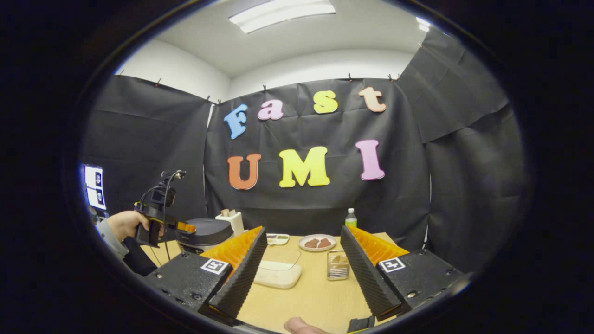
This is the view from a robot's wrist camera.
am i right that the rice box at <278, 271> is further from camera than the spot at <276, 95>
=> no
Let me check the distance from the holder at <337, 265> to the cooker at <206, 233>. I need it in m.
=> Close to 0.416m.
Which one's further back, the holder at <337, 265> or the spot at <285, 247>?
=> The spot at <285, 247> is further away.
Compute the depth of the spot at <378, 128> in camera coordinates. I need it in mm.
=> 875mm from the camera.
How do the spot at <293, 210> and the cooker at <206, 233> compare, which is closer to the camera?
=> The cooker at <206, 233> is in front.
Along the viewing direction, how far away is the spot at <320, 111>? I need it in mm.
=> Approximately 1027mm.
